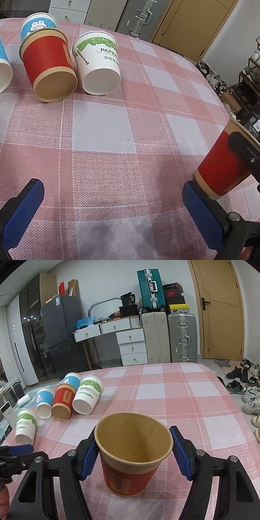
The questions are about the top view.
<question>How far does the surface at (67,71) sit from the surface at (22,245)?</question>
<answer>Measured in 3D, the distance from the surface at (22,245) to the surface at (67,71) is 0.182 m.</answer>
<question>Range to the surface at (249,71)?</question>
<answer>The estimated depth of the surface at (249,71) from the camera is 1.581 m.</answer>
<question>Tell me how far into the scene the surface at (223,35) sits, measured from the camera.</question>
<answer>Along the camera's viewing axis, the surface at (223,35) is 2.294 m out.</answer>
<question>Looking at this photo, is the surface at (138,248) or the surface at (210,96) farther from where the picture was taken?</question>
<answer>In this photo, of the surface at (138,248) and the surface at (210,96), the more distant one is the surface at (210,96).</answer>
<question>Does the surface at (189,14) lie beyond 1 m of the camera?</question>
<answer>yes</answer>
